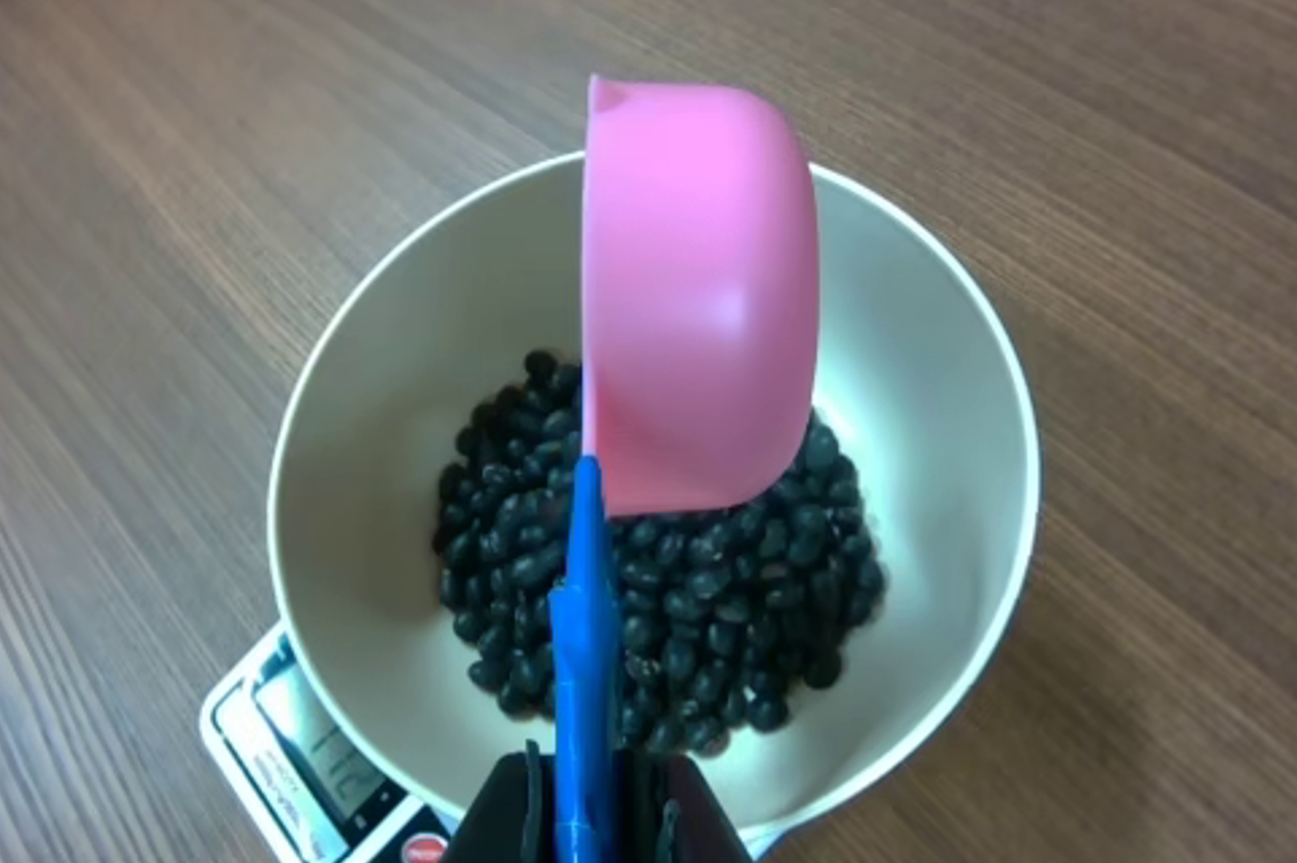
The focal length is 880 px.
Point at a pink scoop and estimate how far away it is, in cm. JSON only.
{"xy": [699, 195], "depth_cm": 12.5}
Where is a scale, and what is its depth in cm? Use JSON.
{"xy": [357, 840], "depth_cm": 25.4}
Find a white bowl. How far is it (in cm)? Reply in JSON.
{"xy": [465, 303], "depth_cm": 24.2}
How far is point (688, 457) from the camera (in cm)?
13.5
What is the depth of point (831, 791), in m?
0.157
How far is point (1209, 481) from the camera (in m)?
0.262
